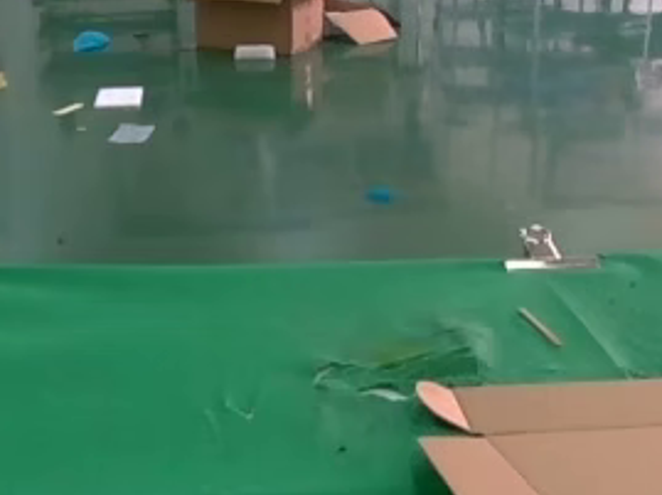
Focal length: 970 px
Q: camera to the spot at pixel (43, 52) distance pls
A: 4.15 metres
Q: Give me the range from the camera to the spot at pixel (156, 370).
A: 0.67 metres
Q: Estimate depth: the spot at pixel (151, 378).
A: 0.66 metres
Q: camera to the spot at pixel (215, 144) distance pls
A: 3.19 metres
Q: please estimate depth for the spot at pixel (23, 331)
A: 0.72 metres
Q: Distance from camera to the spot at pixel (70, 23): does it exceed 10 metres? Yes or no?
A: No
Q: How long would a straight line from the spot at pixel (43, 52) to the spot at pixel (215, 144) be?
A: 1.42 metres
